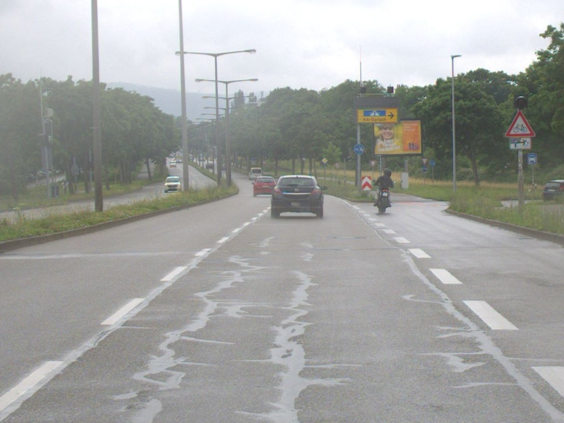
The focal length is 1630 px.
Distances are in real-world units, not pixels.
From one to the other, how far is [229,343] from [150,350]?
35.1 inches

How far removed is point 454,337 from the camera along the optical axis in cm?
1457

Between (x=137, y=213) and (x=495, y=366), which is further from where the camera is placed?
(x=137, y=213)

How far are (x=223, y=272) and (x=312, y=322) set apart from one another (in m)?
6.99

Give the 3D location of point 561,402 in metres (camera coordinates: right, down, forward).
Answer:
(1.84, 1.25, 10.71)

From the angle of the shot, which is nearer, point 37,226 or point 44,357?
point 44,357

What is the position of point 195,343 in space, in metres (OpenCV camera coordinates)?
(-0.73, 1.11, 13.76)

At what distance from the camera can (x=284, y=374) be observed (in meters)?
11.9

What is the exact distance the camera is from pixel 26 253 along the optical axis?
89.1 feet

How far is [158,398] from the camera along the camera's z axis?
10.6 m

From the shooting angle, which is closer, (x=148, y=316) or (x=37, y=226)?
(x=148, y=316)

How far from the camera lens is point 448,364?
12693 millimetres

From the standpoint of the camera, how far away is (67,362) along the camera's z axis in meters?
12.5

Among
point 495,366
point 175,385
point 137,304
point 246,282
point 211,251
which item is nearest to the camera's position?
point 175,385

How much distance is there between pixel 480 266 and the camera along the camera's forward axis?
80.4ft

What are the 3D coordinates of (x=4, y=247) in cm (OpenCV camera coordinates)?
(-465, 60, 2736)

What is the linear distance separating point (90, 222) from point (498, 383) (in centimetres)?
2722

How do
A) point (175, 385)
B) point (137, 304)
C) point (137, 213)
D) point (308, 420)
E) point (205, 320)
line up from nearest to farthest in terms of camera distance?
point (308, 420) → point (175, 385) → point (205, 320) → point (137, 304) → point (137, 213)

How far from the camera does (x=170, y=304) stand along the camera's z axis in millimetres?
17801

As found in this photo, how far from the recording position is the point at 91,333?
1453 centimetres

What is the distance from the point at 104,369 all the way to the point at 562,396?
3.44m

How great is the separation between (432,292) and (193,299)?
3.07m

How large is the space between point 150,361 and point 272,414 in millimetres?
2739
